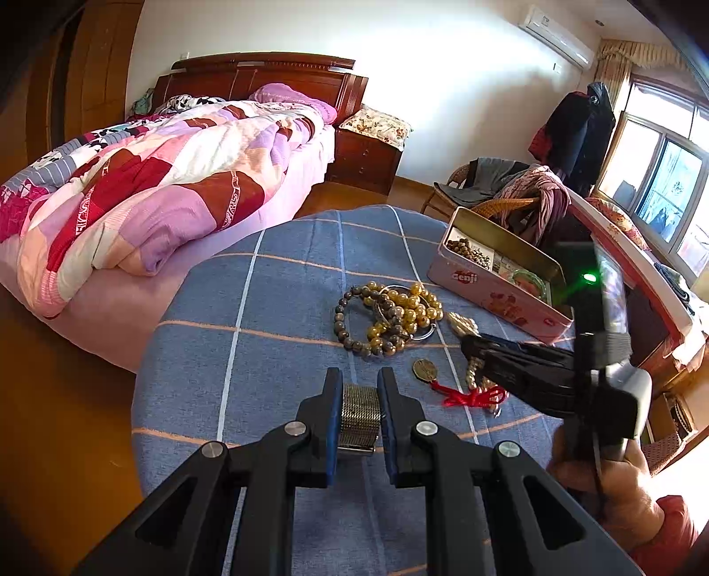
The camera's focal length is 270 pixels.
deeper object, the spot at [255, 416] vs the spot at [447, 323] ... the spot at [447, 323]
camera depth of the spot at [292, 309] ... 22.6 centimeters
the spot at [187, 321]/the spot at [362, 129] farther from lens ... the spot at [362, 129]
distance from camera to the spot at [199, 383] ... 15.5 centimeters
